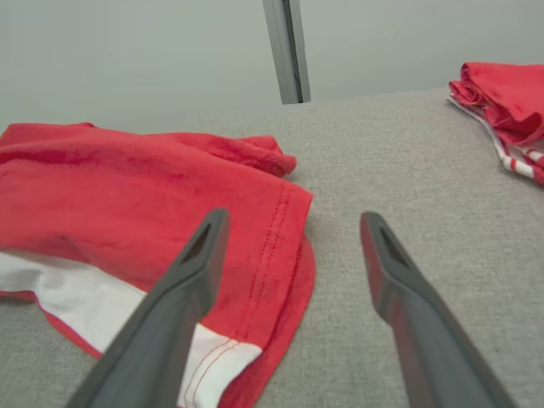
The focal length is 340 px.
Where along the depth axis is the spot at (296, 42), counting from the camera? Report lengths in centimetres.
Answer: about 62.6 cm
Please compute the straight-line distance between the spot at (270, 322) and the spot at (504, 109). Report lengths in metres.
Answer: about 0.229 m
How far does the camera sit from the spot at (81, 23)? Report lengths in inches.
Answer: about 26.6 in
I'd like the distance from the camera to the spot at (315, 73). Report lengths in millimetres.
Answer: about 655 mm
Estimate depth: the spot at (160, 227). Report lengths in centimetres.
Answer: about 18.5 cm
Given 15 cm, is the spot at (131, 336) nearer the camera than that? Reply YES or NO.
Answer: YES
